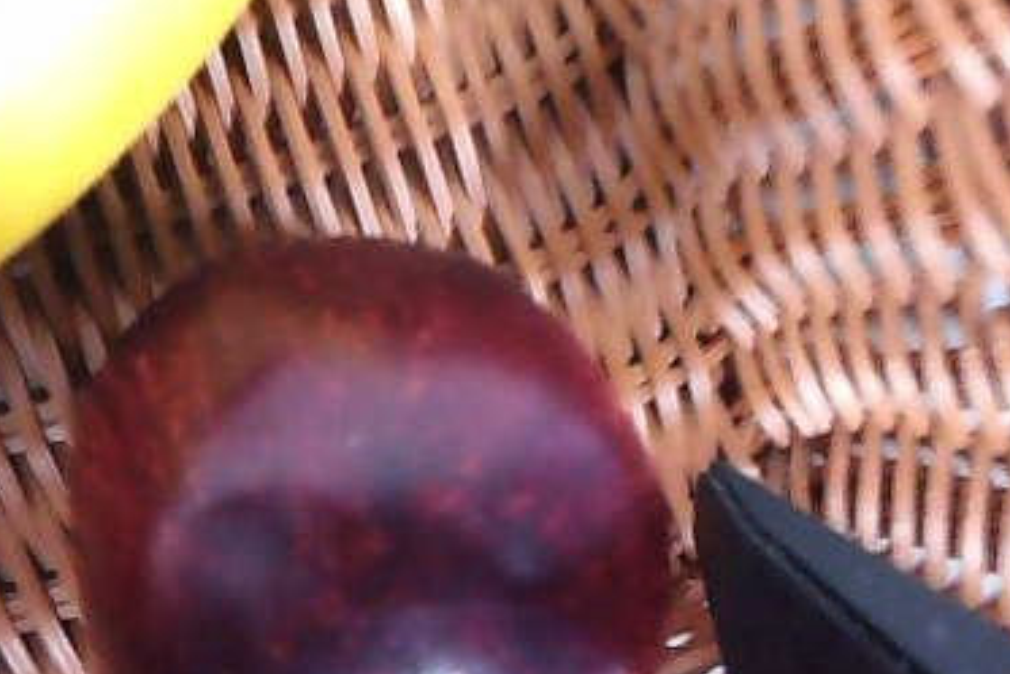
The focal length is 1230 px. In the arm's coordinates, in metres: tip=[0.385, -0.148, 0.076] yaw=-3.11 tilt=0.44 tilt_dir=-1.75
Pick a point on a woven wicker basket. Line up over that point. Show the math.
Woven wicker basket: pixel (851, 101)
Spot straight below the gripper: (339, 505)
Gap right in the picture: about 0.060 m
Gap up in the picture: about 0.043 m
Picture right, in the arm's axes = (cos(yaw), sin(yaw)) = (cos(-3.11), sin(-3.11)) = (-1.000, -0.032)
Picture up, in the arm's axes = (-sin(yaw), cos(yaw)) = (0.032, -1.000)
Move = gap right * picture right + gap up * picture up = 0.060 * (-1.000, -0.032) + 0.043 * (0.032, -1.000) = (-0.059, -0.045) m
Goal = tip + move = (0.385, -0.148) + (-0.059, -0.045) = (0.326, -0.193) m
Distance to move = sqrt((-0.059)^2 + (-0.045)^2) = 0.074 m
Lined up before the move (within 0.02 m)? 0.074 >= 0.02, so no
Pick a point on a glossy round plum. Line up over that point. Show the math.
Glossy round plum: pixel (369, 542)
Spot straight below the gripper: (339, 505)
Gap right in the picture: about 0.000 m
Gap up in the picture: about 0.000 m
Picture right, in the arm's axes = (cos(yaw), sin(yaw)) = (cos(-3.11), sin(-3.11)) = (-1.000, -0.032)
Picture up, in the arm's axes = (-sin(yaw), cos(yaw)) = (0.032, -1.000)
Move = gap right * picture right + gap up * picture up = 0.000 * (-1.000, -0.032) + 0.000 * (0.032, -1.000) = (0.000, 0.000) m
Goal = tip + move = (0.385, -0.148) + (0.000, 0.000) = (0.385, -0.148) m
Distance to move = sqrt(0.000^2 + 0.000^2) = 0.000 m
Lined up before the move (within 0.02 m)? 0.000 < 0.02, so yes
